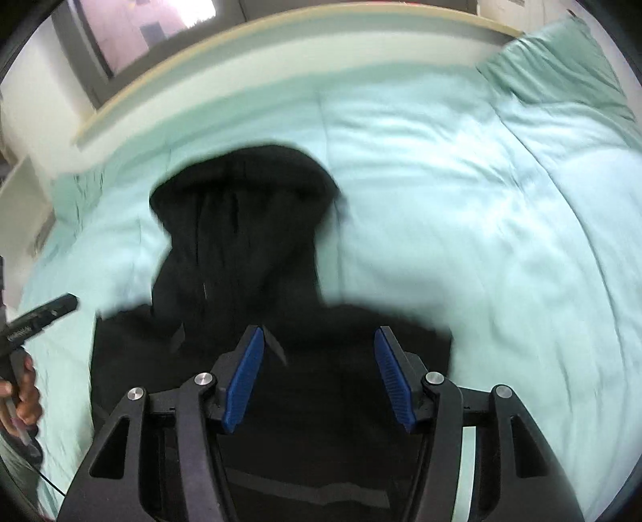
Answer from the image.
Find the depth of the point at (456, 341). about 0.206 m
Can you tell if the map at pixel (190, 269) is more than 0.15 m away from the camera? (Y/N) not visible
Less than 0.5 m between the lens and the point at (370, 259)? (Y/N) Y
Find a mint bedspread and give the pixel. (461, 200)
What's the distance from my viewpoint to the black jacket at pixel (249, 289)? about 0.237 m
